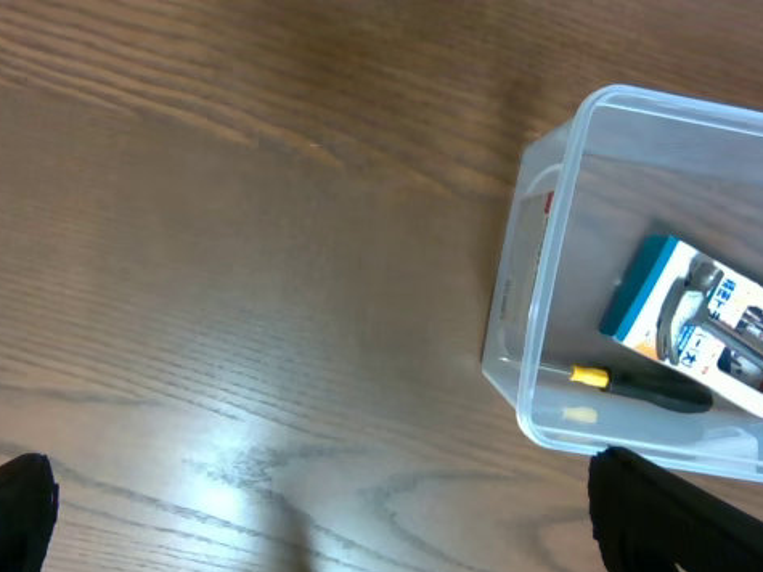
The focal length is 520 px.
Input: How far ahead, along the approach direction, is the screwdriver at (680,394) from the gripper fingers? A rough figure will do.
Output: 9 in.
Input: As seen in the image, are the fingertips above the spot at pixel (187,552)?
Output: Yes.
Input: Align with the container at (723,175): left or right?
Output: Right.
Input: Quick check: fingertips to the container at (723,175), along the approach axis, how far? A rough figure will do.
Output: 11 in.
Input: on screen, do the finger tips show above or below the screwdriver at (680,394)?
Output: Below.
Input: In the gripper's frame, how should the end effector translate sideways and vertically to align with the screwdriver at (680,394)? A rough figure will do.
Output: Right 9 in, down 6 in.
